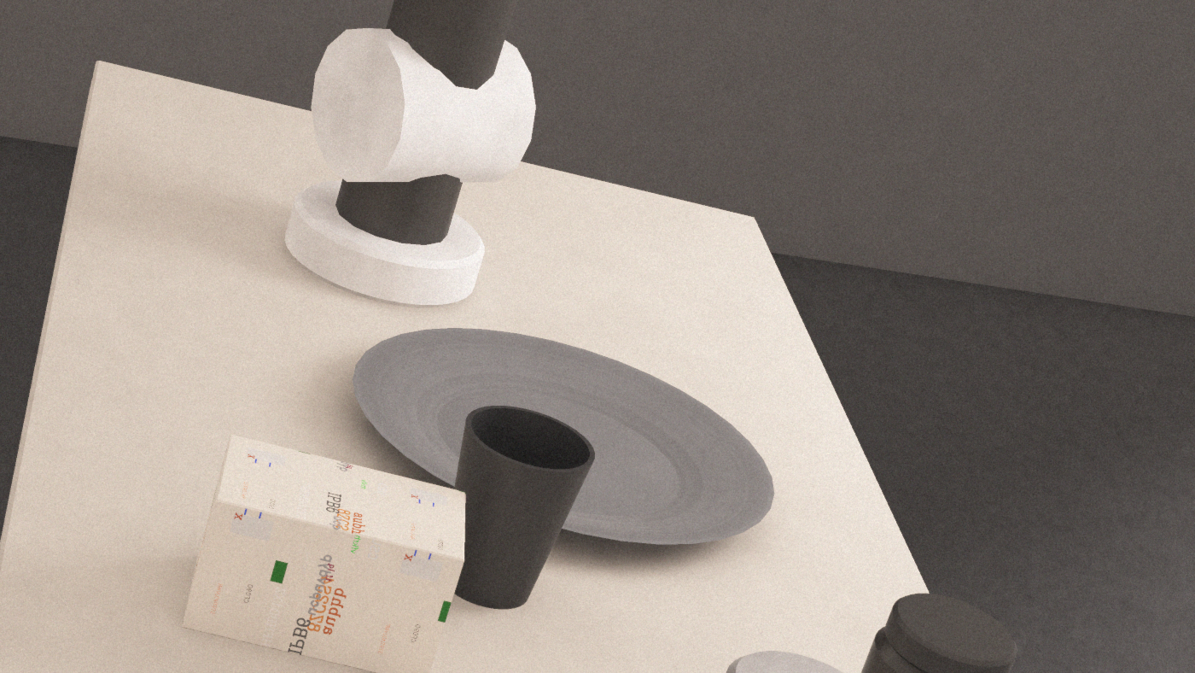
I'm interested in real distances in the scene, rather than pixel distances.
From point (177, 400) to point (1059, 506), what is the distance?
2.547 meters

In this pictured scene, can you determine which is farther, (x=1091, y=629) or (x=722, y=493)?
(x=1091, y=629)

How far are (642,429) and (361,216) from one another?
24.8 centimetres

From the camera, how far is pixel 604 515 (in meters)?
1.481

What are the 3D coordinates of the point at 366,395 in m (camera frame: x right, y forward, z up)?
(-0.137, 1.502, -0.035)

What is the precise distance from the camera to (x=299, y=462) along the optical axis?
1.273 metres

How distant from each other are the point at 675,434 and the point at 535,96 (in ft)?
8.666

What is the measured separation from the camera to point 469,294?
173.1 centimetres

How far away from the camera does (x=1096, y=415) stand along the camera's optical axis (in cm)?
422.5

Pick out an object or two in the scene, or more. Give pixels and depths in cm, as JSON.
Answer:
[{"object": "plate", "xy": [620, 406], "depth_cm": 162.1}]

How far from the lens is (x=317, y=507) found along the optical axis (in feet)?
4.052

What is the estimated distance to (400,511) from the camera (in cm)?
125.7

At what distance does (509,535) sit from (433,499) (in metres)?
0.062

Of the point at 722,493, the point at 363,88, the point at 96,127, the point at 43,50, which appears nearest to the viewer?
the point at 722,493

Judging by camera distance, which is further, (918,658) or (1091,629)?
(1091,629)

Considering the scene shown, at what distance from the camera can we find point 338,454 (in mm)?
1460

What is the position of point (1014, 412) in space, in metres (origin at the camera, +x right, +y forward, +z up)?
(0.681, 4.124, -0.125)

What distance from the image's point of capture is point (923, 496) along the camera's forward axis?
3704 millimetres
